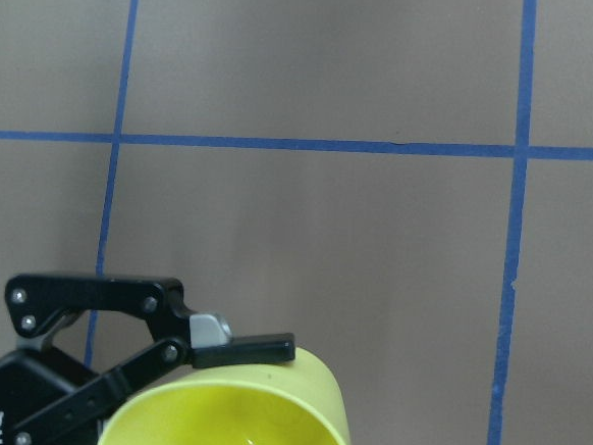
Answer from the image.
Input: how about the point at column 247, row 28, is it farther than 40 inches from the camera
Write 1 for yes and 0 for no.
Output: 0
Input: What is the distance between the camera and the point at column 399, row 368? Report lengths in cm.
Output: Around 38.3 centimeters
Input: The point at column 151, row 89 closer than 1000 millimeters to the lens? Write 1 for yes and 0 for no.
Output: 1
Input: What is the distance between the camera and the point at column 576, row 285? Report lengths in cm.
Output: Around 34.3 centimeters
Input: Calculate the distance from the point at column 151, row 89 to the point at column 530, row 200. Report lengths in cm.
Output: Around 37.5 centimeters
